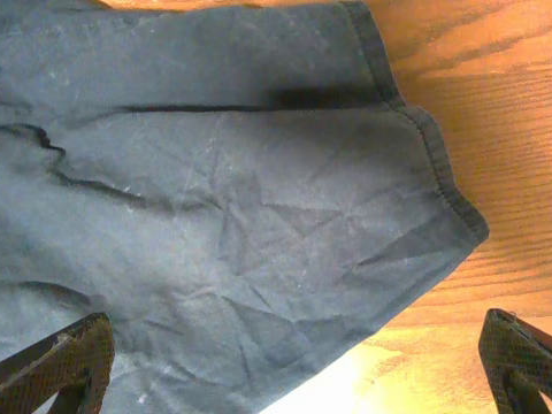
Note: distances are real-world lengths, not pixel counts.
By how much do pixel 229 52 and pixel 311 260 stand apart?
0.474 feet

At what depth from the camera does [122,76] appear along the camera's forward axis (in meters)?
0.244

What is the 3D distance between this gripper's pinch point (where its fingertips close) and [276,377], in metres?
0.161

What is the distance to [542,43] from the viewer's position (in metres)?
0.241

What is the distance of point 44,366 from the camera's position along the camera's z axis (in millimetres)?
73

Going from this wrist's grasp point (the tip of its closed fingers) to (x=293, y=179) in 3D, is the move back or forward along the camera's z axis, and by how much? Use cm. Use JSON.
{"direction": "forward", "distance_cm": 14.3}

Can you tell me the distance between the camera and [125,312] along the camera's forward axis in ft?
0.792

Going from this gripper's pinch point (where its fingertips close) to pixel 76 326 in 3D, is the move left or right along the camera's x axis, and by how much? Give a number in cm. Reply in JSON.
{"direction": "left", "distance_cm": 4.9}

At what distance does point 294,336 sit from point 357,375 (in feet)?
0.156

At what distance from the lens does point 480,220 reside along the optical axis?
23.5cm

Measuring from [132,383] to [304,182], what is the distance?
0.548 feet

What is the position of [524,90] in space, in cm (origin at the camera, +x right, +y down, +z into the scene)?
(16.7, -7.8, 24.1)

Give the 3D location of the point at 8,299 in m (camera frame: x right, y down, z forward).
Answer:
(-0.168, 0.058, 0.241)

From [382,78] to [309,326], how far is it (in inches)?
6.58

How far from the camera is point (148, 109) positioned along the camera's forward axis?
0.808ft

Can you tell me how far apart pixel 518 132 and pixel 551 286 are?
4.12 inches

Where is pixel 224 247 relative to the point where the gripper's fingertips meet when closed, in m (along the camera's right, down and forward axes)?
(-0.037, -0.008, 0.147)

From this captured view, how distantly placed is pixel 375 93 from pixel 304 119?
0.050 m

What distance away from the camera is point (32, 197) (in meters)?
0.242

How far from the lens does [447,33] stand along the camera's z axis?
24.2 cm

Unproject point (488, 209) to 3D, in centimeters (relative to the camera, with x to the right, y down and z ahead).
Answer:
(14.0, 0.2, 23.9)

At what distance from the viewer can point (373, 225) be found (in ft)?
0.775
